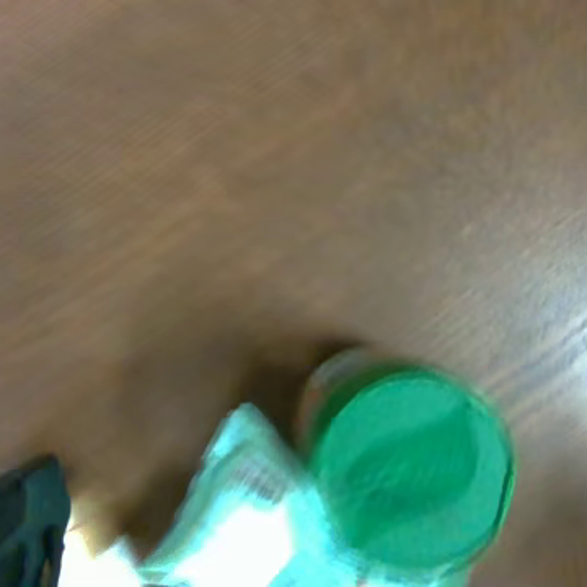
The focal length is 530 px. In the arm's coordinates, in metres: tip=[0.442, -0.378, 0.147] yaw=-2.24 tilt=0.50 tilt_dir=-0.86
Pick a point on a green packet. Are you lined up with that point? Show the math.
Green packet: at (250, 537)
Going straight down, the gripper lands at: (295, 377)
Offset right in the picture ≈ -0.018 m
Offset up in the picture ≈ -0.060 m
Picture right, in the arm's axes = (cos(yaw), sin(yaw)) = (cos(-2.24), sin(-2.24)) = (-0.620, -0.784)
Picture up, in the arm's axes = (-sin(yaw), cos(yaw)) = (0.784, -0.620)
Move = offset right * picture right + offset up * picture up = -0.018 * (-0.620, -0.784) + (-0.060) * (0.784, -0.620) = (-0.036, 0.051) m
Target = tip + move = (0.442, -0.378) + (-0.036, 0.051) = (0.406, -0.327) m
Distance to move = sqrt((-0.036)^2 + 0.051^2) = 0.062 m
Lined up (within 0.02 m)? 0.062 >= 0.02, so no
